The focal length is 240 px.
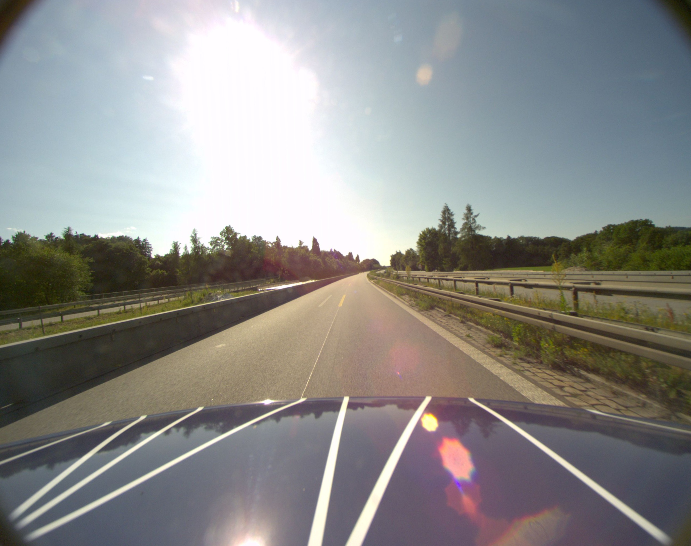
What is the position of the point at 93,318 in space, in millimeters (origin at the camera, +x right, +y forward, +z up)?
(-18818, 17995, -3141)

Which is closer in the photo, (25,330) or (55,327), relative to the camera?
(25,330)

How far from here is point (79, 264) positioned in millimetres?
25519

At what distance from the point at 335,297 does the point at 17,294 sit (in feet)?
94.9

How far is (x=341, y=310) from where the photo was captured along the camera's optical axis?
428 inches

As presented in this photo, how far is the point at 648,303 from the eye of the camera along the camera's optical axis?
13.3ft

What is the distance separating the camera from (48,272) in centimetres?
2413

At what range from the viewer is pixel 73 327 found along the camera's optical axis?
13583 millimetres

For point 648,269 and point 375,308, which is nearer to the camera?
point 375,308

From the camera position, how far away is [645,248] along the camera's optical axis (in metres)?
17.5

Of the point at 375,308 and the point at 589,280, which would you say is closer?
the point at 375,308

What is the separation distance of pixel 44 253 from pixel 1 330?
12755 millimetres

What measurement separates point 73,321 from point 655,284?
106 ft

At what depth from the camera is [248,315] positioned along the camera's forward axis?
30.8 feet

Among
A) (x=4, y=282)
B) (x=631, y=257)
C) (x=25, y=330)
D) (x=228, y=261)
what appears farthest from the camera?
(x=228, y=261)

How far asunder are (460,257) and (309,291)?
40.2m

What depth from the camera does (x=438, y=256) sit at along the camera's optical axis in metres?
59.3

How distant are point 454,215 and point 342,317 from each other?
50.6 m

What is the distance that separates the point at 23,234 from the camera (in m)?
23.9

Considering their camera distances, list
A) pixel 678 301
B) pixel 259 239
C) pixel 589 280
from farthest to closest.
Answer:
pixel 259 239, pixel 589 280, pixel 678 301

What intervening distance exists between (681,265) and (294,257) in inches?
2084

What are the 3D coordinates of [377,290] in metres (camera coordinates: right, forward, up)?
(2.65, 21.13, -1.29)

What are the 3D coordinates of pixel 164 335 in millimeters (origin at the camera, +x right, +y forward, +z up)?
(-4005, 5317, -1302)
